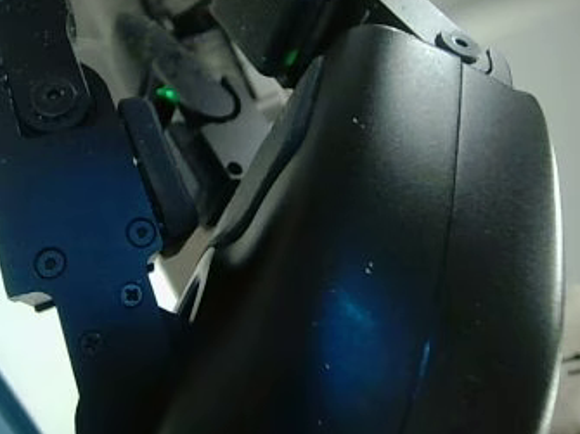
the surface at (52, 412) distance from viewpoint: 35.3cm
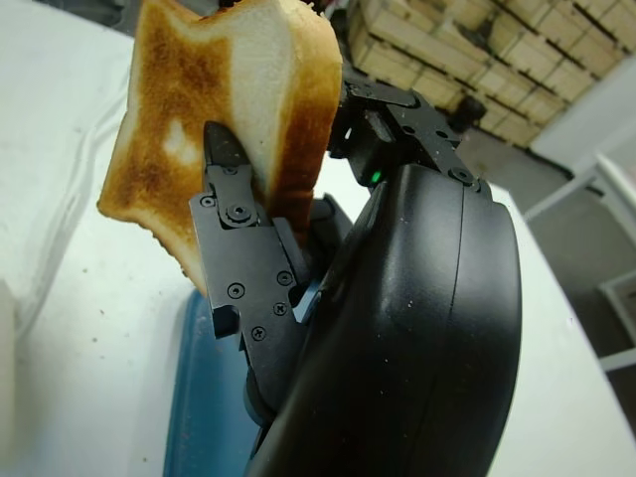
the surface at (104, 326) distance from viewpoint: 18.6cm
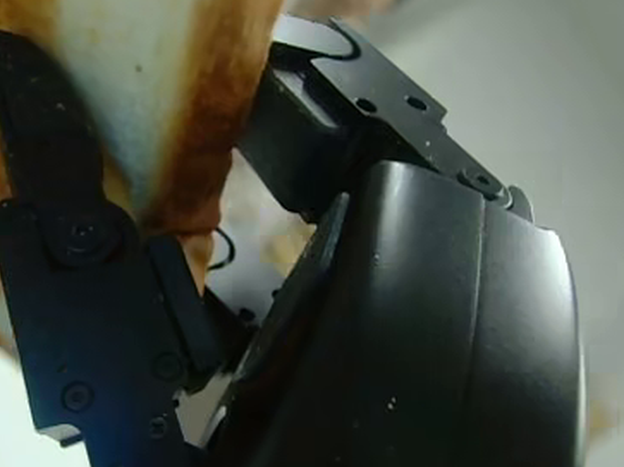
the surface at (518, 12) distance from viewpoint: 321.3cm
